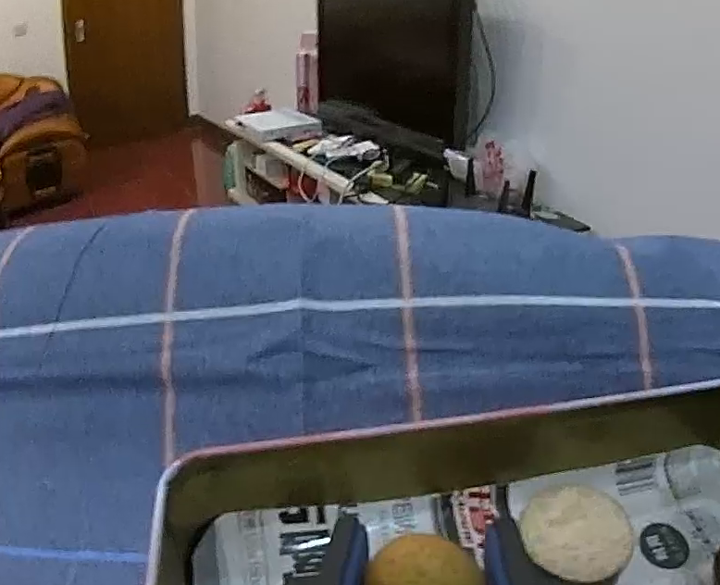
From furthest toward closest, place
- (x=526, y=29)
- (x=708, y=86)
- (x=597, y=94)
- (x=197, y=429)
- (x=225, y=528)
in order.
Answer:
(x=526, y=29) > (x=597, y=94) > (x=708, y=86) > (x=197, y=429) > (x=225, y=528)

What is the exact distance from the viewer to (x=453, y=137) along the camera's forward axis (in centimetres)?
145.0

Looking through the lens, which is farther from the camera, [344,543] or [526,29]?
[526,29]

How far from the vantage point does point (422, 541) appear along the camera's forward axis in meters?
0.10

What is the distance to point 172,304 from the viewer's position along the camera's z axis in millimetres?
208

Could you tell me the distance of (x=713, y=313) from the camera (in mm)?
199

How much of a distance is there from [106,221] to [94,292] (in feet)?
0.13

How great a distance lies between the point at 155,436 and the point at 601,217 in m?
1.27

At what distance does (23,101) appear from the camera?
2.88 m

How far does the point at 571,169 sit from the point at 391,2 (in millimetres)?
727

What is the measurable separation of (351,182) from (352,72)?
53.1cm

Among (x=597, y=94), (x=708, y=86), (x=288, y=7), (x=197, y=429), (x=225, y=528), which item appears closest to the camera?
(x=225, y=528)

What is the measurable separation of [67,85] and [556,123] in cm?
358.8

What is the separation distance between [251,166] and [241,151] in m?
0.12

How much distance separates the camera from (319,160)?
168.3cm

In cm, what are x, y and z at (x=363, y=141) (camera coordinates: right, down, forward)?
(0.3, -46.7, 170.6)

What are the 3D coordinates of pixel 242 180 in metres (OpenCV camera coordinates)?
(-0.496, -0.483, 2.341)

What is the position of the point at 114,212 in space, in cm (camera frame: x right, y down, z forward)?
(-126.0, -44.8, 271.6)

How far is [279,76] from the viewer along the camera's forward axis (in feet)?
8.90

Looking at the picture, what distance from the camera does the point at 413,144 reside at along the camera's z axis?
153.0 centimetres

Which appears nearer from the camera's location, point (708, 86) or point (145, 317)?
point (145, 317)

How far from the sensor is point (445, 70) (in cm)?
140.0

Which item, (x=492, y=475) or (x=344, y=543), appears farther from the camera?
(x=492, y=475)
